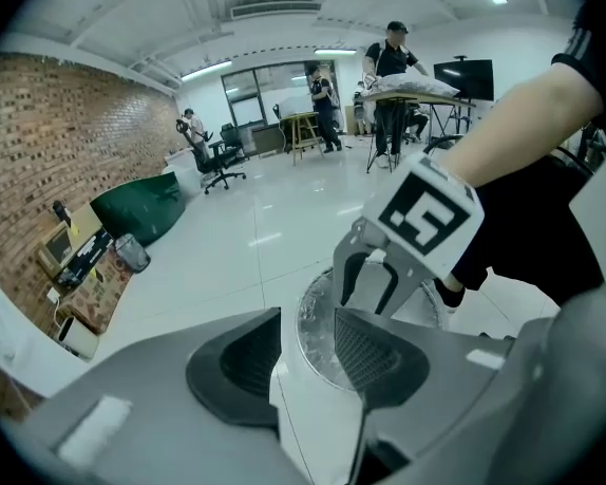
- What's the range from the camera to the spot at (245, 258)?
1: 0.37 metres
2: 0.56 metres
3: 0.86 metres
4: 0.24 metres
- 3
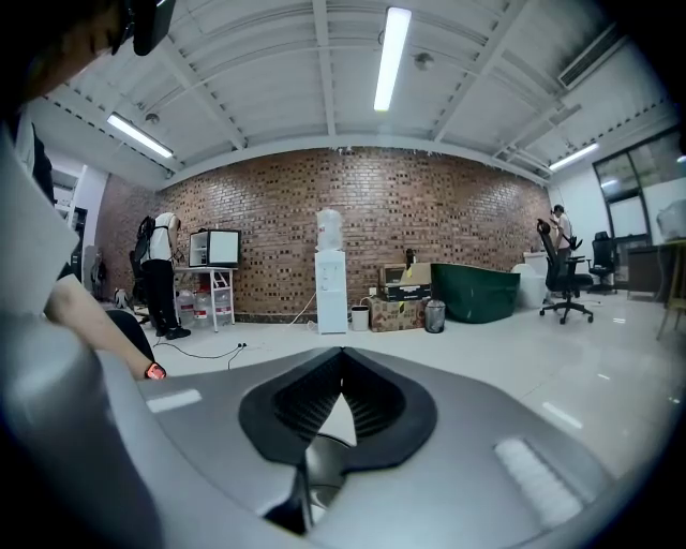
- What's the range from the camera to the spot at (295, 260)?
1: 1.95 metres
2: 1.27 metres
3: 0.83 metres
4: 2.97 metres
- 1
